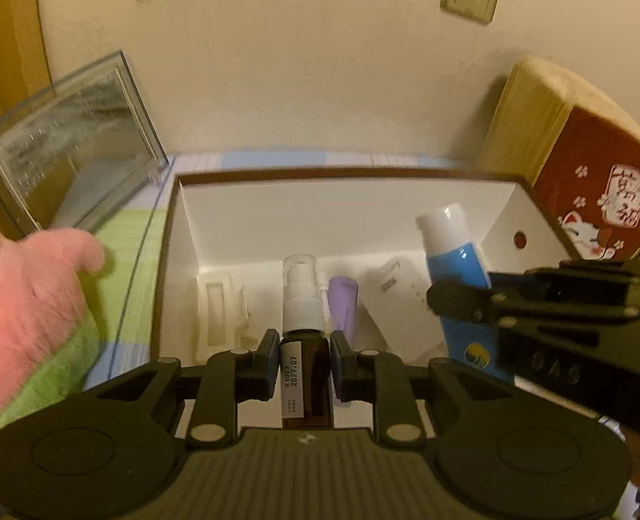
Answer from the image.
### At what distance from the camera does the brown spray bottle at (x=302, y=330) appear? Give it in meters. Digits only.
0.143

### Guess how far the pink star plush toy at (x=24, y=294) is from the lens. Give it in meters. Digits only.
0.153

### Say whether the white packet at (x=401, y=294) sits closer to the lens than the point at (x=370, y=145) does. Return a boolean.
True

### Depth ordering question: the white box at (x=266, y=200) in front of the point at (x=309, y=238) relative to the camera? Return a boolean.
True

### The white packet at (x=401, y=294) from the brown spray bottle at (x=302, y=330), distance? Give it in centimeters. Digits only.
15.8

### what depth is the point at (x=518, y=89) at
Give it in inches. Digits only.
13.5

